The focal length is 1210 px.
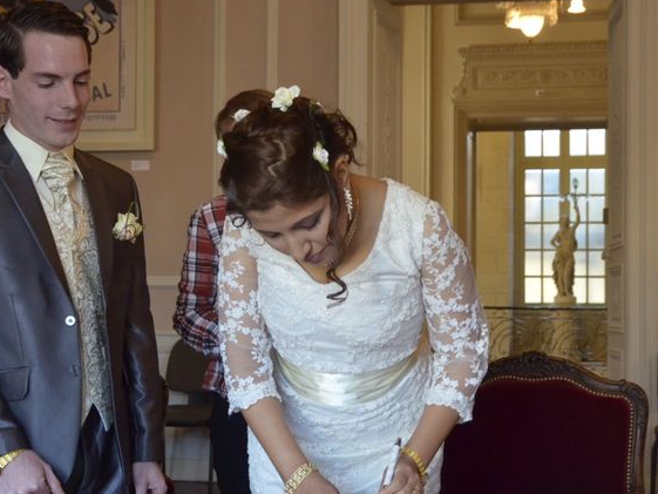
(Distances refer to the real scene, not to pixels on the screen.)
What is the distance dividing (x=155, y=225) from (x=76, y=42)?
4601mm

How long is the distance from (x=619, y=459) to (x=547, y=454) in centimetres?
18

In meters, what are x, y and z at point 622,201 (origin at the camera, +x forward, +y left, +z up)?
(6.85, -1.65, 0.26)

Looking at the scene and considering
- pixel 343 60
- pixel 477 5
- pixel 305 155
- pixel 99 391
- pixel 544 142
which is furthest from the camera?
pixel 544 142

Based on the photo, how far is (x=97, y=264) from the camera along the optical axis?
2.73 metres

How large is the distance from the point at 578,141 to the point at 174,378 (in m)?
11.6

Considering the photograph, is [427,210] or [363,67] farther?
[363,67]

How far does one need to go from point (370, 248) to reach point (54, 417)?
2.48ft

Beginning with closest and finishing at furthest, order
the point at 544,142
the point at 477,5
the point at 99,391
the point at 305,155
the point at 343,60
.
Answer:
the point at 305,155 → the point at 99,391 → the point at 343,60 → the point at 477,5 → the point at 544,142

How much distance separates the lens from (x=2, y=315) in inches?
100

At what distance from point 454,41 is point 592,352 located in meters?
3.99

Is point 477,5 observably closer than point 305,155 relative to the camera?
No

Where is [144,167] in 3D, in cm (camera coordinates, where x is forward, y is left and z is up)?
(716, 109, 47)

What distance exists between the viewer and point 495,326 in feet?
44.0

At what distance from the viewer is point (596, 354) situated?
13837 mm

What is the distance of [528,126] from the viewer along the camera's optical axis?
1296 cm

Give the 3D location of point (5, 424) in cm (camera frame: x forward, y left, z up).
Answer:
(244, 65, -36)

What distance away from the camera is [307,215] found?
7.32 ft

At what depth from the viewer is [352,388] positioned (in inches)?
100

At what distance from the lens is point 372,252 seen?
249 centimetres

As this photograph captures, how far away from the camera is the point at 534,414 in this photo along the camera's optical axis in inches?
122

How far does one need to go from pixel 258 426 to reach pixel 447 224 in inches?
22.2
